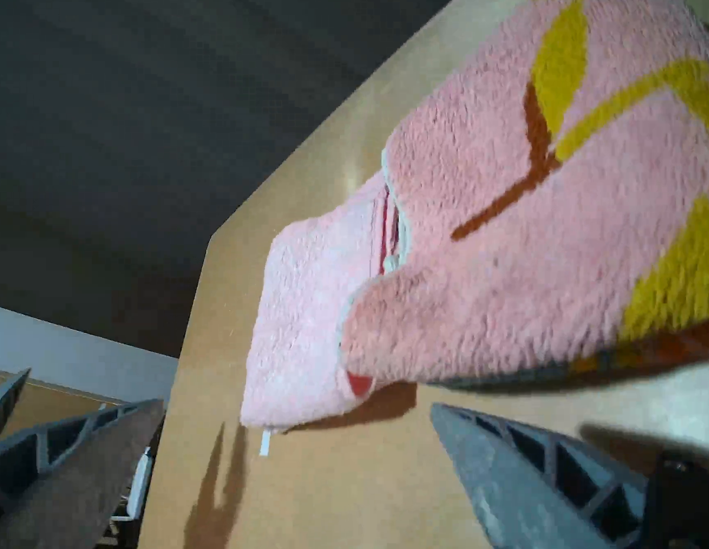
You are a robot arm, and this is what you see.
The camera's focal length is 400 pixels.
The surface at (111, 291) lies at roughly 205.0 cm from the camera.
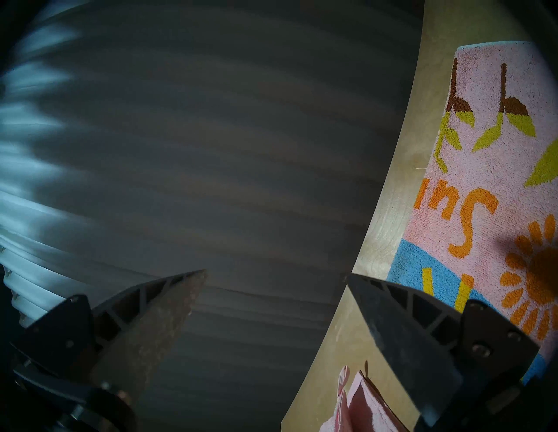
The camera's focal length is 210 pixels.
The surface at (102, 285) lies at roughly 102.1 cm from the camera.
